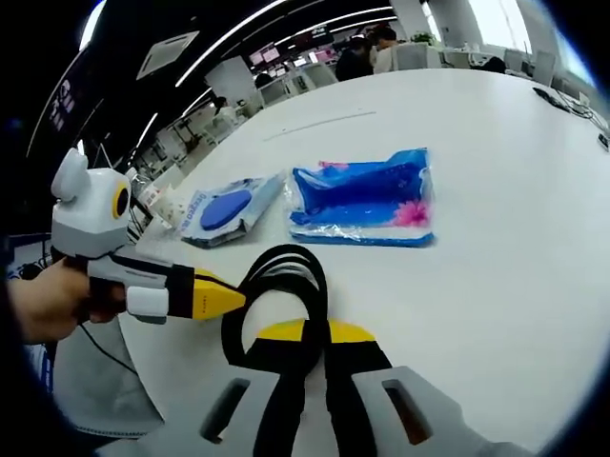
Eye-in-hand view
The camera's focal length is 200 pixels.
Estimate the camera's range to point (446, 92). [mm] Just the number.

305

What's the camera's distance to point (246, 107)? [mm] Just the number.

2848

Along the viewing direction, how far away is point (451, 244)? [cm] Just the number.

12.3

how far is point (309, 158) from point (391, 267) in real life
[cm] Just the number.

22.1

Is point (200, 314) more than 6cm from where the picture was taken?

Yes

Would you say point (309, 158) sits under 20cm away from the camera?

No

